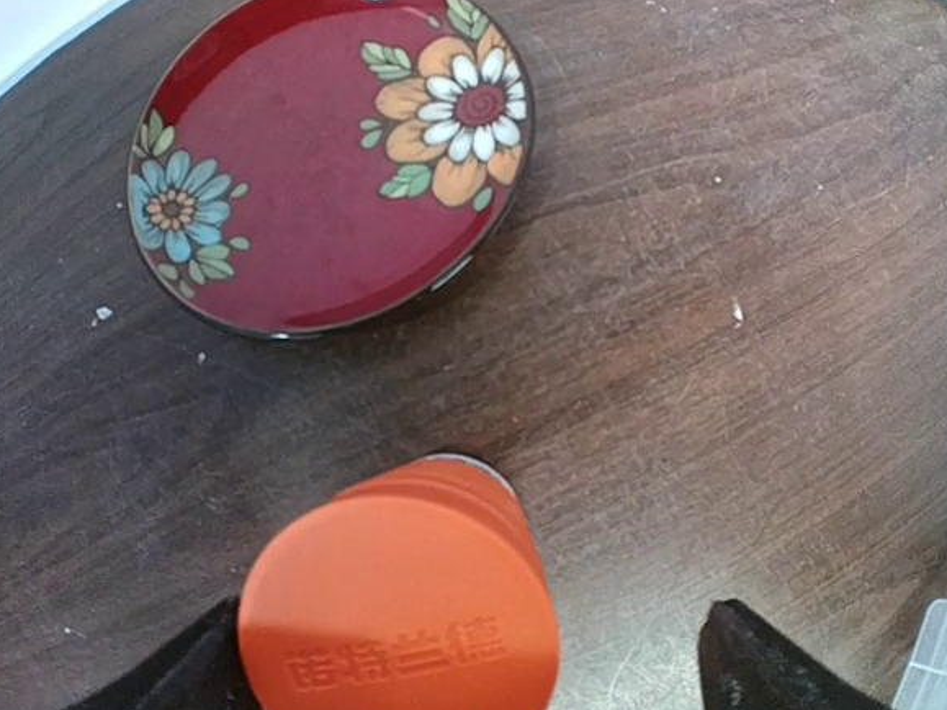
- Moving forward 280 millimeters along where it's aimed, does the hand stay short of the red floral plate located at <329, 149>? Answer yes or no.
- No
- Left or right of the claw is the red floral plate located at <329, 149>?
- Left
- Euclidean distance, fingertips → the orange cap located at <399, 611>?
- 2.7 centimeters
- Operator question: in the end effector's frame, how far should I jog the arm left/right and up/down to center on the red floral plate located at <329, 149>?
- 5.8 centimeters left, then 7.7 centimeters up
